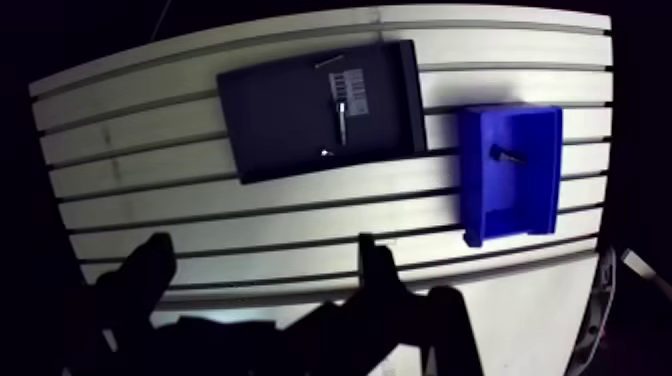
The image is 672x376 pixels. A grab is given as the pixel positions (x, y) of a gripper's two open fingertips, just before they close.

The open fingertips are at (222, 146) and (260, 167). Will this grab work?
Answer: No

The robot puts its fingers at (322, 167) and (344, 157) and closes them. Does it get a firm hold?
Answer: No

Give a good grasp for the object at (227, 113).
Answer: [[331, 151], [335, 174]]

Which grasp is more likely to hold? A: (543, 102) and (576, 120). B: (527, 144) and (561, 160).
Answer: B

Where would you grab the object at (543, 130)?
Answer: [[456, 172], [488, 167]]

